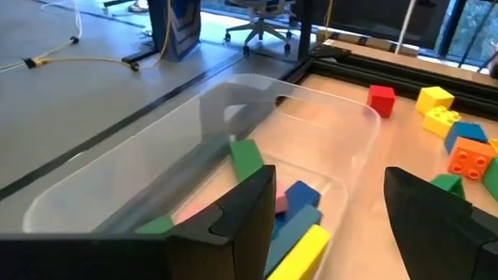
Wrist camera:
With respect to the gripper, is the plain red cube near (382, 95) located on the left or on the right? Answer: right
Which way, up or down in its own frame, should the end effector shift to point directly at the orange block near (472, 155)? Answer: down
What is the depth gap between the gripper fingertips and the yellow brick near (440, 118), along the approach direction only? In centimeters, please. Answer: 25.1 cm
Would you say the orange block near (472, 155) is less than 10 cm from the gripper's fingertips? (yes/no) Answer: no
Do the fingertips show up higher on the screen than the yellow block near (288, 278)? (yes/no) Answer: yes
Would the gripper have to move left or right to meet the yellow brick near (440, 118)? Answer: right
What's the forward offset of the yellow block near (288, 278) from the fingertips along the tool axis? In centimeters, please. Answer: 3.9 cm
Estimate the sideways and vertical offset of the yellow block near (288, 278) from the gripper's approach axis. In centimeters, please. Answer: left: 1.4 cm, then down: 8.8 cm
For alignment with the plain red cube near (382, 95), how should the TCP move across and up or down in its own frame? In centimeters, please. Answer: right: 9.9 cm, then down: 3.7 cm
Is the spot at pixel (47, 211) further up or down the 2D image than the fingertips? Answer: down
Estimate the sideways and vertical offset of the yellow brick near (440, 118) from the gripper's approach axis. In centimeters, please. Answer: right: 16.5 cm, then down: 5.9 cm
